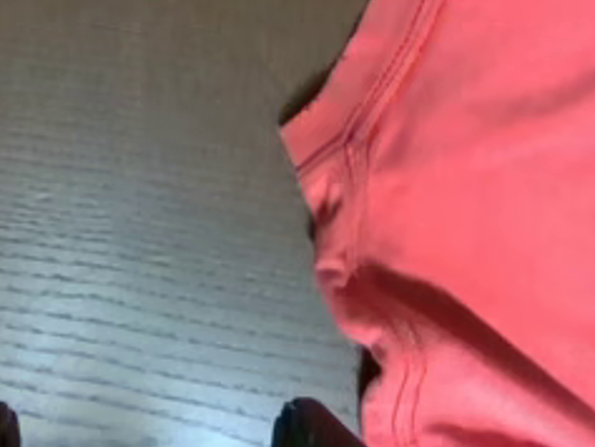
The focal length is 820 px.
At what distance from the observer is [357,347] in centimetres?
29.7

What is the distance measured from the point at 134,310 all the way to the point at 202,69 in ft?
0.283

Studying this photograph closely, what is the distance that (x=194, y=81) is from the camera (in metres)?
0.266

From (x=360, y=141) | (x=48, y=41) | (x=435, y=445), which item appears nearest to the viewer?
(x=48, y=41)

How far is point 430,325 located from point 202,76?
0.366ft

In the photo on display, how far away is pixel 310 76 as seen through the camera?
272mm

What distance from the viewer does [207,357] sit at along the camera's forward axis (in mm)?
289

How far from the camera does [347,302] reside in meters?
0.271

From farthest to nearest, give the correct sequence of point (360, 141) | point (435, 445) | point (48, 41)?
point (435, 445), point (360, 141), point (48, 41)

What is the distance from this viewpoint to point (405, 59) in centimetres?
27.5

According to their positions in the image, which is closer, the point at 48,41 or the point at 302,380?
the point at 48,41

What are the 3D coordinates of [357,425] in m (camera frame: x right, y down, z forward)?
(0.019, 0.071, 0.305)

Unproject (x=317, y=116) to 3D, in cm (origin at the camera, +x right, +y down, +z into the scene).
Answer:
(0.5, -3.6, 27.3)

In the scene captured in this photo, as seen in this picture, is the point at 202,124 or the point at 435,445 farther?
the point at 435,445

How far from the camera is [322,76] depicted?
0.894 ft

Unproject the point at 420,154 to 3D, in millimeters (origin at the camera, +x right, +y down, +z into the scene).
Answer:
(39, -24, 283)

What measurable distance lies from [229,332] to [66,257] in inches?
2.46

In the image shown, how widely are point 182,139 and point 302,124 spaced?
40 mm

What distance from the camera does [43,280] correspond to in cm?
27.4

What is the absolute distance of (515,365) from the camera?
30.2 centimetres

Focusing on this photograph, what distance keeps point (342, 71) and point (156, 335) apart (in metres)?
0.110

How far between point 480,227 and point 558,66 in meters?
0.059

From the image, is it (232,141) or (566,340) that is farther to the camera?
(566,340)
